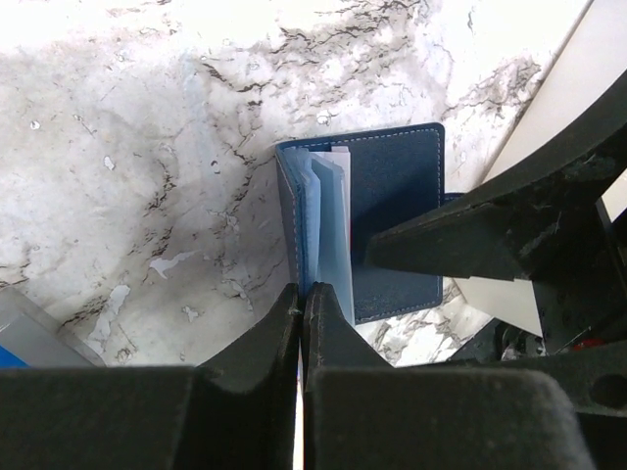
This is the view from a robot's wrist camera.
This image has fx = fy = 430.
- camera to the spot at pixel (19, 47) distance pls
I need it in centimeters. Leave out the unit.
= 12.7
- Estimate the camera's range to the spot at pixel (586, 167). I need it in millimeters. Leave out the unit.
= 139
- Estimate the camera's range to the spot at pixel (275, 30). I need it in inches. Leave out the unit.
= 7.0
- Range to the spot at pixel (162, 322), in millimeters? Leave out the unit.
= 175
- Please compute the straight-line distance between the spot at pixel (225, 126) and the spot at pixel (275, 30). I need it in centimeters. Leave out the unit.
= 4.6
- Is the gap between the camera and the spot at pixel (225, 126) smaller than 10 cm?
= no
